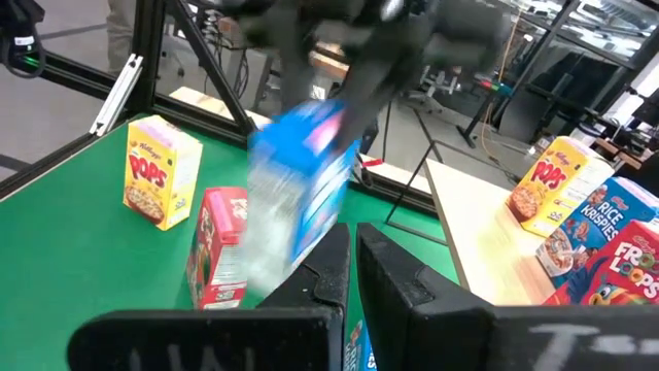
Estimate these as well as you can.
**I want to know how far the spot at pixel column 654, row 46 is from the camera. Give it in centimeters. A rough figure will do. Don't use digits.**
three hundred eighty-three centimetres

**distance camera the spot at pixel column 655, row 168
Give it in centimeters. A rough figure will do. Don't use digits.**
two hundred sixty-two centimetres

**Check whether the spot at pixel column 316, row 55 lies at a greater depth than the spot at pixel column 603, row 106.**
nope

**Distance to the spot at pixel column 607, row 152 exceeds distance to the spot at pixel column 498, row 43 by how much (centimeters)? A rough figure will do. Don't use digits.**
three hundred ten centimetres

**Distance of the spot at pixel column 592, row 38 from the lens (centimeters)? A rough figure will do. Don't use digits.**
three hundred eighty-eight centimetres

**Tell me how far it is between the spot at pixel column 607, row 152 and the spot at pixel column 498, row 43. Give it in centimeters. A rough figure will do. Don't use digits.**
four hundred eleven centimetres

